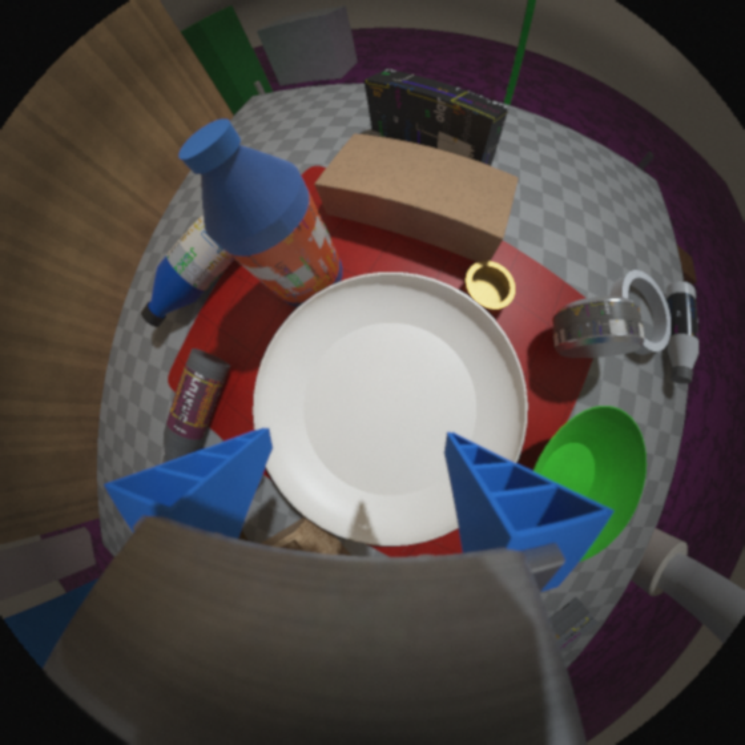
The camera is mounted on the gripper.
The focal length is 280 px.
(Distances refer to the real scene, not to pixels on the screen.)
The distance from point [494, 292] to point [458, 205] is 8.5 cm.
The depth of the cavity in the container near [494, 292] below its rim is 1.8 cm.
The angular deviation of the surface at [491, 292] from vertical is 90 deg.
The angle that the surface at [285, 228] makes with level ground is 90 deg.
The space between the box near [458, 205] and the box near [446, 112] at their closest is 2.5 cm.
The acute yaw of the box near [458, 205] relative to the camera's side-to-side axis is 24 deg.
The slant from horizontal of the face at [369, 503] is 23 deg.
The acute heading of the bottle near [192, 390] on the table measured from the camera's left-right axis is 64 deg.
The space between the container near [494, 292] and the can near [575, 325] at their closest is 3.9 cm.
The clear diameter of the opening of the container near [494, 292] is 3.6 cm.
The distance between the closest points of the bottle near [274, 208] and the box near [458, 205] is 3.9 cm.
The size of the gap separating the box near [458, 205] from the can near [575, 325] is 7.2 cm.
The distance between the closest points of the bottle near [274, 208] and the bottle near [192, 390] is 8.2 cm.
